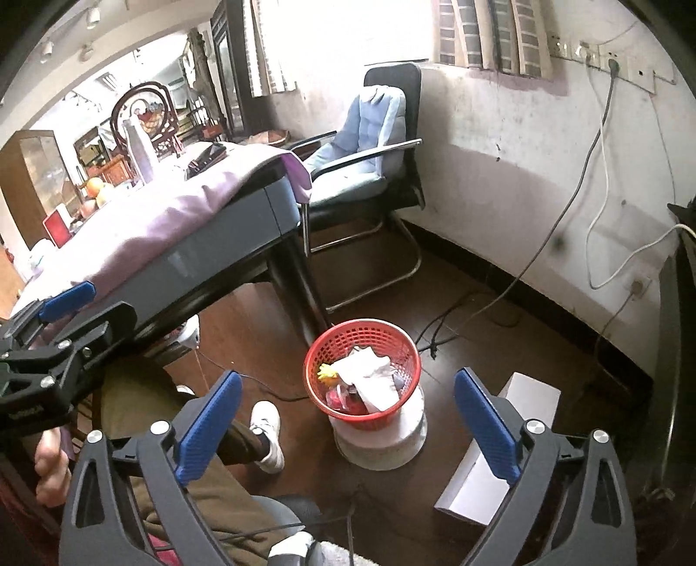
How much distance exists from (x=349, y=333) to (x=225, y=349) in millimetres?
791

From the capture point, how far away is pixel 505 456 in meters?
0.063

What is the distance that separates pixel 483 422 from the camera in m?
0.082

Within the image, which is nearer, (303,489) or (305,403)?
(303,489)

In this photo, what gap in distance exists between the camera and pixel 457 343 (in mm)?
930

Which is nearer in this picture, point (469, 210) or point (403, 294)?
point (469, 210)

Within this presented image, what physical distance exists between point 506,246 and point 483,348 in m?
0.400

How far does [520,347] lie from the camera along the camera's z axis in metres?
0.858

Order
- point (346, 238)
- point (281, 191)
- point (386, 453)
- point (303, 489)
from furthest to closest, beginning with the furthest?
point (346, 238), point (303, 489), point (386, 453), point (281, 191)

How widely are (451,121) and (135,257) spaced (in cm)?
99.6

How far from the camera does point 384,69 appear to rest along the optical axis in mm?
741

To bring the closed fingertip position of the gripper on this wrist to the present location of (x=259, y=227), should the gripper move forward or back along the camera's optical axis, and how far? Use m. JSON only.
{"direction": "forward", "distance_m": 0.220}

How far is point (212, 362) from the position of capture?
3.453ft

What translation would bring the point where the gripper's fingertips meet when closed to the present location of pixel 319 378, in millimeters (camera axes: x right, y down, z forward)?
(-58, 119, 365)

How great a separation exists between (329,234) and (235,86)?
4.601 feet

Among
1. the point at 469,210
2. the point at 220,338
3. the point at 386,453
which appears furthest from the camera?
the point at 220,338

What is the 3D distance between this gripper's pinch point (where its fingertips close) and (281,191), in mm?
295

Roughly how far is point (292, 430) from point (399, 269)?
850 mm

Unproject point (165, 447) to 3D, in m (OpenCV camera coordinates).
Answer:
(-0.057, 0.047, 0.059)

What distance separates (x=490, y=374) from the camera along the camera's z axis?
0.818 meters

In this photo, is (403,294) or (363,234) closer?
(403,294)

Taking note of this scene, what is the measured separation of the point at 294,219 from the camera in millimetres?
381

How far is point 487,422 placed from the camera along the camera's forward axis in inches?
3.12

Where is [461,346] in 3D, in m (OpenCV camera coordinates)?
(0.413, 0.184, 0.918)

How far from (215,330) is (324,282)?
1.920ft

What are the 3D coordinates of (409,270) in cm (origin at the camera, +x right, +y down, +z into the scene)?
(28.2, -12.0, 123.2)

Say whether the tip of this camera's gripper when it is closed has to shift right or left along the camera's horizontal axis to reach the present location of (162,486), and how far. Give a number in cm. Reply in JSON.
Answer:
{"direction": "left", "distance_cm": 4.9}
